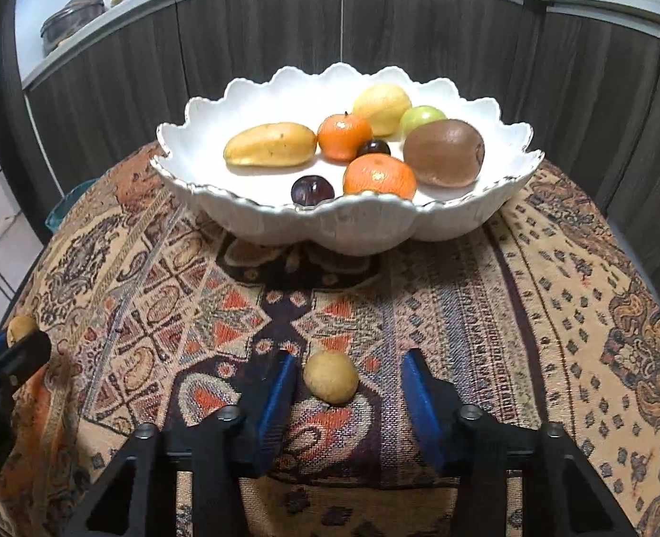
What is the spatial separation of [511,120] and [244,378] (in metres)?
0.779

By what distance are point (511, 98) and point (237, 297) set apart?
29.15 inches

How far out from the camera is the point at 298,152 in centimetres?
21.5

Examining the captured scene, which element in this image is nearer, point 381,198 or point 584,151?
point 381,198

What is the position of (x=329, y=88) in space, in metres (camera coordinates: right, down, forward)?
(-0.003, -0.205, 0.289)

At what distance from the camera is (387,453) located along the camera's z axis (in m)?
0.100

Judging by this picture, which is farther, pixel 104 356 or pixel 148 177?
pixel 148 177

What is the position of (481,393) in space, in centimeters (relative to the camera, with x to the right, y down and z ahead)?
(6.9, 5.8, 11.4)

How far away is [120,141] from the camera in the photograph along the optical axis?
0.706 m

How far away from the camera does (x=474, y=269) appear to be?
0.164m

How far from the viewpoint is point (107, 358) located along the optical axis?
4.94 inches

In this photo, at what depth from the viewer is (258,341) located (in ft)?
0.453

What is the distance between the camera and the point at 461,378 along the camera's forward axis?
0.121 m

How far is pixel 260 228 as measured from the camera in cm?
12.7

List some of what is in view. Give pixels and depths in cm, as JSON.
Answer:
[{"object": "mango", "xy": [270, 144], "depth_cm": 20.8}, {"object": "kiwi", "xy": [444, 152], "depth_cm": 17.7}, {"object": "white scalloped bowl", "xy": [368, 228], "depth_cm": 11.6}]

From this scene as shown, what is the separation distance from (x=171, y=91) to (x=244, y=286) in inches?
29.69

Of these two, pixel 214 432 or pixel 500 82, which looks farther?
pixel 500 82

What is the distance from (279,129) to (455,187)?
0.141 metres
